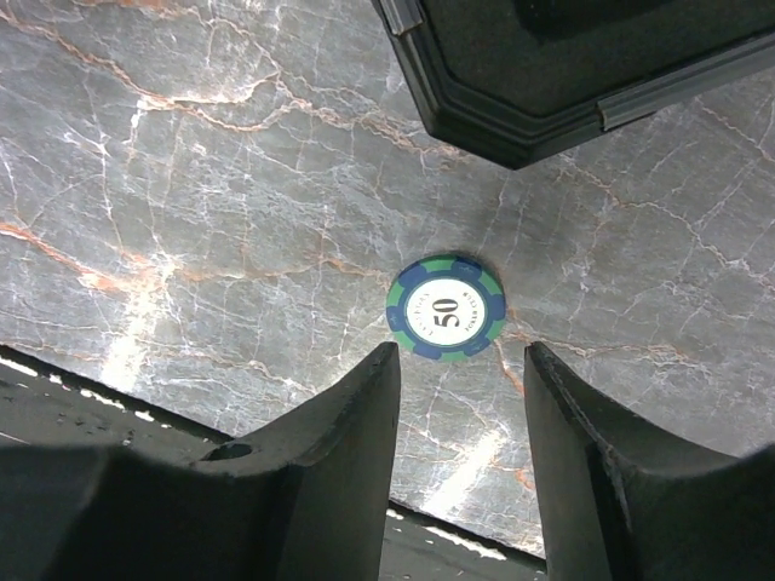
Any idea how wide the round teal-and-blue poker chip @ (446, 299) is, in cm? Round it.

4 centimetres or so.

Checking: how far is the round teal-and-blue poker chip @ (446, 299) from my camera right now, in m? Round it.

Estimated at 0.17 metres.

